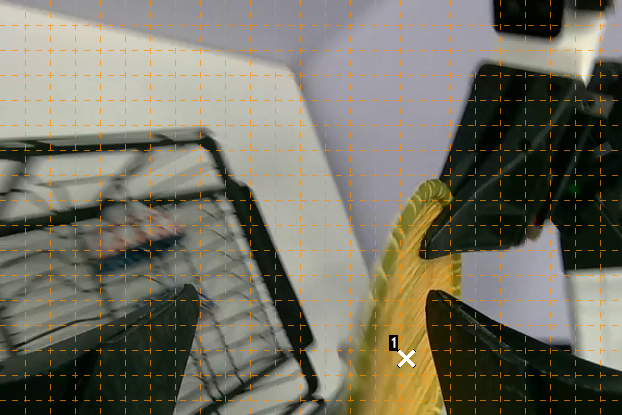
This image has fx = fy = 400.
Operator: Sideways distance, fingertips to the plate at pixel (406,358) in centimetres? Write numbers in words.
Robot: Five centimetres right.
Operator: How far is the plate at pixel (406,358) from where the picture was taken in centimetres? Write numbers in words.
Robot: Twenty centimetres.
